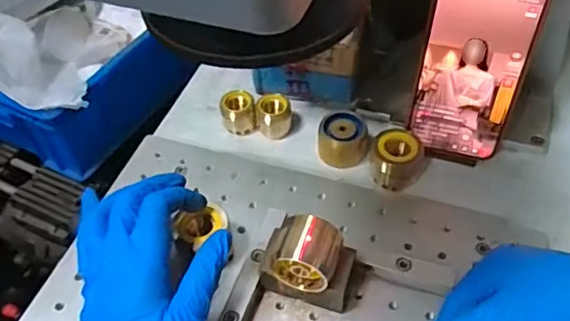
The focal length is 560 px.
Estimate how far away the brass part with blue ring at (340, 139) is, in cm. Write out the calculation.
Endpoints: (343, 111), (343, 169)
Actual size ~ 4.8 cm
Apparent size = 169 - 111 = 58 px
Distance from the camera = focal length * actual size / apparent size = 560 * 4.8 / 58 = 46.3 cm
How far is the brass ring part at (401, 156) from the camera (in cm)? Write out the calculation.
Endpoints: (397, 128), (397, 191)
Actual size ~ 5.1 cm
Apparent size = 191 - 128 = 63 px
Distance from the camera = focal length * actual size / apparent size = 560 * 5.1 / 63 = 45.3 cm
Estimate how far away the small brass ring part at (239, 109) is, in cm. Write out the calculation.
Endpoints: (239, 89), (239, 135)
Actual size ~ 4.2 cm
Apparent size = 135 - 89 = 46 px
Distance from the camera = focal length * actual size / apparent size = 560 * 4.2 / 46 = 51.1 cm
